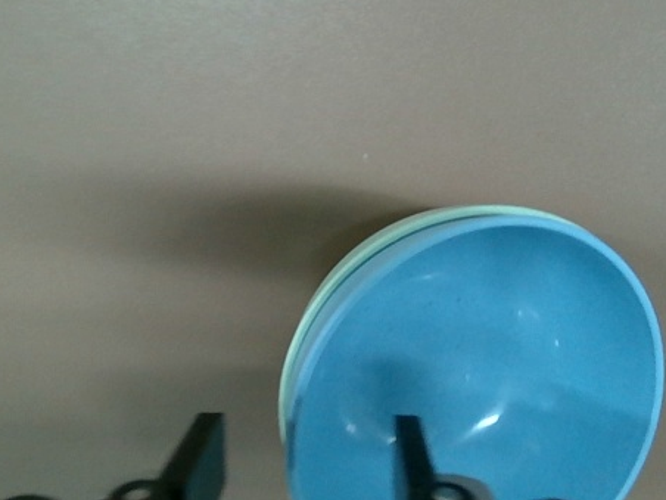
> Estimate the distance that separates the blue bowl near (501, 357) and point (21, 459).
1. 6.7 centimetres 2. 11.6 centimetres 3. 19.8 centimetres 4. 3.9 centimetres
3
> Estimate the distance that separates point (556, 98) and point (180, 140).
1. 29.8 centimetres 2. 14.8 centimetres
2
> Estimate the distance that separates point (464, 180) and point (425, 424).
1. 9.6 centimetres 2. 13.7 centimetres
1
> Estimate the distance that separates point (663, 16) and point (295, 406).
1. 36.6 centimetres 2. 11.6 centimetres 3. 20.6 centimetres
3
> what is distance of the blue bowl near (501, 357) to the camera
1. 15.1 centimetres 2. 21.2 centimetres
2
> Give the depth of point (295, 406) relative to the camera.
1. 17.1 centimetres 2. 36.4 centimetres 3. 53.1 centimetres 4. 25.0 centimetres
1
